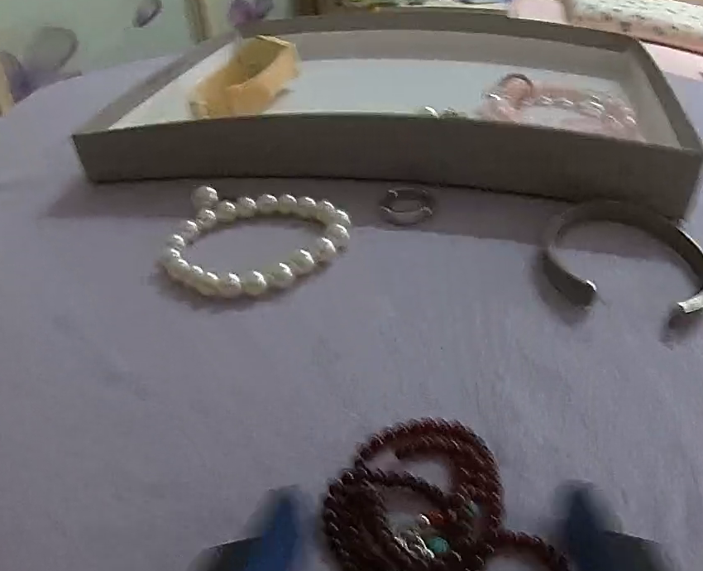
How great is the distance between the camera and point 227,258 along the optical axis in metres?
0.20

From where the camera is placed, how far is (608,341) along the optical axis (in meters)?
0.14

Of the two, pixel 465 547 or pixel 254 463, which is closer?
pixel 465 547

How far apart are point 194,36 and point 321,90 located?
4.612ft

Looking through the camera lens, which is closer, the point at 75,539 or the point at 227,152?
the point at 75,539

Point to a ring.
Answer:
(407, 205)

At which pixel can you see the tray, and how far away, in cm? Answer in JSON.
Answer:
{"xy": [384, 157], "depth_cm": 21.4}

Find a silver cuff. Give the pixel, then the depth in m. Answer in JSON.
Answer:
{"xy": [633, 262], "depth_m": 0.170}

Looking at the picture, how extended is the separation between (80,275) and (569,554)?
8.62 inches

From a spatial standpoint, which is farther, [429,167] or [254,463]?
[429,167]

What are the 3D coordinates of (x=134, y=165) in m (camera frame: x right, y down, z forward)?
(-0.120, -0.068, 0.258)

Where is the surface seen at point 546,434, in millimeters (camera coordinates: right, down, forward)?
(51, 39, 124)

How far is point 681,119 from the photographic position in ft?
0.65

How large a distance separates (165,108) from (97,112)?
11.6 cm

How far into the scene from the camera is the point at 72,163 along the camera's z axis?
318 millimetres

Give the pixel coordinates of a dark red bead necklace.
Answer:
(442, 541)

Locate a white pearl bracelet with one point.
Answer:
[256, 247]

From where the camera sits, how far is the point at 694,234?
0.18 m

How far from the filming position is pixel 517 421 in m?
0.13

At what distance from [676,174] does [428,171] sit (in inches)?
4.06

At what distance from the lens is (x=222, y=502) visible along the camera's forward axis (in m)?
0.12

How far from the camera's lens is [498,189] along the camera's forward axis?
0.21 m
